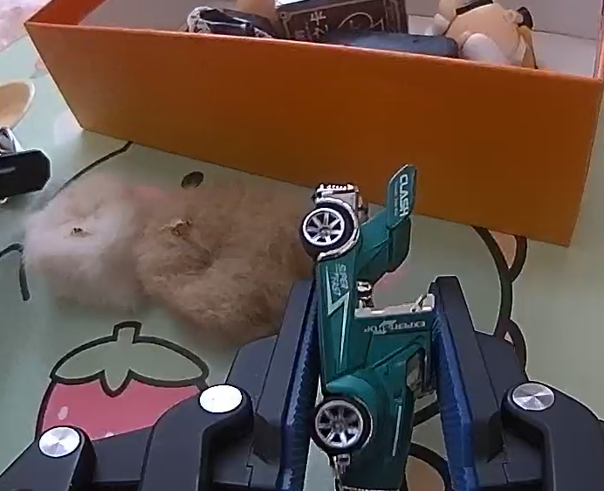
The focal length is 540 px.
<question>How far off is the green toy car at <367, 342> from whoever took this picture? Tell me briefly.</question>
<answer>Roughly 4.0 inches from the viewpoint.</answer>
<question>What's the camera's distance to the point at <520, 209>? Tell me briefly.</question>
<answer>Estimated at 6.2 inches.</answer>
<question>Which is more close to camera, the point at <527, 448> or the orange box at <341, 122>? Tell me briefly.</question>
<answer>It looks like the point at <527, 448> is nearer.</answer>
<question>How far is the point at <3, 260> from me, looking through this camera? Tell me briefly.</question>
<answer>I'd say 8.6 inches.</answer>
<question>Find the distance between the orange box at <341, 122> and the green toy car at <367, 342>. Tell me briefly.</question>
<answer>Approximately 3.2 inches.</answer>
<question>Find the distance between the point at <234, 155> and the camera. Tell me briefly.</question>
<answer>The depth is 8.2 inches.</answer>
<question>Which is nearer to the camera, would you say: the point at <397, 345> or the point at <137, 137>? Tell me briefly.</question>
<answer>The point at <397, 345> is nearer the lens.</answer>
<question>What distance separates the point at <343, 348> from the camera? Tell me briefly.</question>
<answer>It's roughly 4.0 inches from the lens.</answer>
